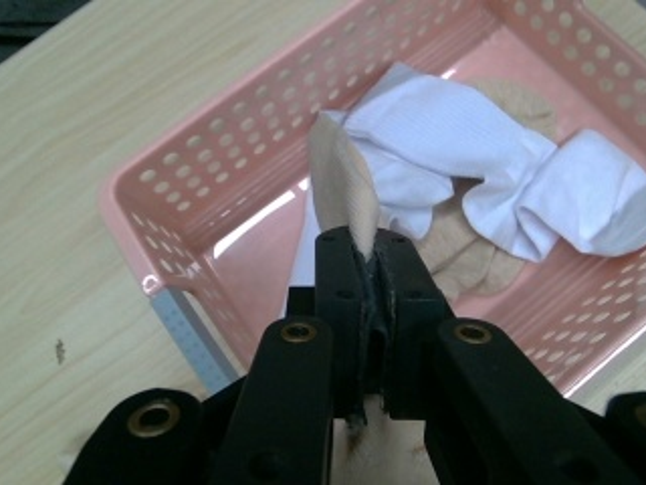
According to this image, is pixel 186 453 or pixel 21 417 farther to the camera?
pixel 21 417

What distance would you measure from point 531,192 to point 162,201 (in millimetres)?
215

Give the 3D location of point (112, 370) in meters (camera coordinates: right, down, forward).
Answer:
(-0.136, 0.083, 0.281)

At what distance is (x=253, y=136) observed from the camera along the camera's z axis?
0.874 ft

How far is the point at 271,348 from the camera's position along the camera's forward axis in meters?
0.07

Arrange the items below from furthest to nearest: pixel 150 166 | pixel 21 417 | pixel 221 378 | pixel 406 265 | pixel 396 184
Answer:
pixel 21 417
pixel 396 184
pixel 150 166
pixel 221 378
pixel 406 265

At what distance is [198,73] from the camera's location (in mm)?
323

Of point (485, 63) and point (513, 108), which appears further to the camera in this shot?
point (485, 63)

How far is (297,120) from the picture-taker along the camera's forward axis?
0.933ft

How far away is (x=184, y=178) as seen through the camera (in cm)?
25.2

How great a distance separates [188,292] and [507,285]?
0.612 ft

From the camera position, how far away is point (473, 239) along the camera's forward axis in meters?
0.26

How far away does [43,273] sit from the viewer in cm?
29.8

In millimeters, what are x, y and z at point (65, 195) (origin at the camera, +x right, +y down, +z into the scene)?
(-183, -34, 310)

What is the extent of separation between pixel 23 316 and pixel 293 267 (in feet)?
0.61

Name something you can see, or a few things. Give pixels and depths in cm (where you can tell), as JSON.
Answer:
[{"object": "pink perforated basket", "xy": [198, 203], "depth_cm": 28.2}, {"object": "beige sock", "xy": [346, 182]}]

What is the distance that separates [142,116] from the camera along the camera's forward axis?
319mm

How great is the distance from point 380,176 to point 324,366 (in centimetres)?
19.9
